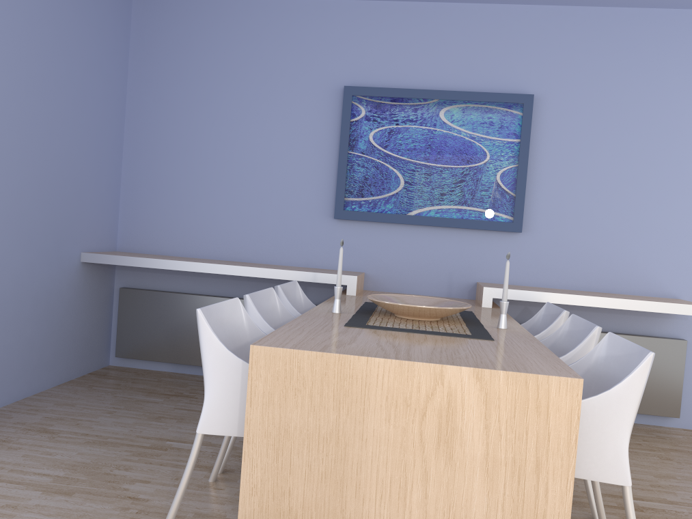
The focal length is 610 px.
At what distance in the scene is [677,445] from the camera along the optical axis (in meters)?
3.57

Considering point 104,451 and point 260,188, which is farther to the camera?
point 260,188

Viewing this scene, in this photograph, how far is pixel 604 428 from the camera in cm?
191

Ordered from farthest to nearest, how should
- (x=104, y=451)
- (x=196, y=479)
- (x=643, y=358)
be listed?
(x=104, y=451), (x=196, y=479), (x=643, y=358)

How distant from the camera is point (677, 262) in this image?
12.9 feet

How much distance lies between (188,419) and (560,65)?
10.5ft

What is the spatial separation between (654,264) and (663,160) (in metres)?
0.67

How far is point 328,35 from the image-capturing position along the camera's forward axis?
4178 mm

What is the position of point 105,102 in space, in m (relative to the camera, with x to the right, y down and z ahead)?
(-1.63, -1.06, 4.11)

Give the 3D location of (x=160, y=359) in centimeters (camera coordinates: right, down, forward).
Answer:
(-132, 71, 431)

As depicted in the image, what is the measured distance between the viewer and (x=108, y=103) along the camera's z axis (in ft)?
13.6

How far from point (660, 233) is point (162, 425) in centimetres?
327

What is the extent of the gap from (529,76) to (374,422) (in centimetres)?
298

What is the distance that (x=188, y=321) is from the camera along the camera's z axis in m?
4.28

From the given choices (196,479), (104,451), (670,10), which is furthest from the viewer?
(670,10)

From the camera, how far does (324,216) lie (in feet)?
13.8

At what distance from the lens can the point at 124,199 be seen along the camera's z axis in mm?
4402

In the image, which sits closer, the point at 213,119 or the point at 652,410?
the point at 652,410

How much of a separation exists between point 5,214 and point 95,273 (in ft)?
3.27

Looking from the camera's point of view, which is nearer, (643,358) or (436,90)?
(643,358)

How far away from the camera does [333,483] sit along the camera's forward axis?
6.13ft

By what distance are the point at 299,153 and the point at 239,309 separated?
1.97 meters

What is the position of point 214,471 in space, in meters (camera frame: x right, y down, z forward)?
(-0.56, 0.89, 2.55)
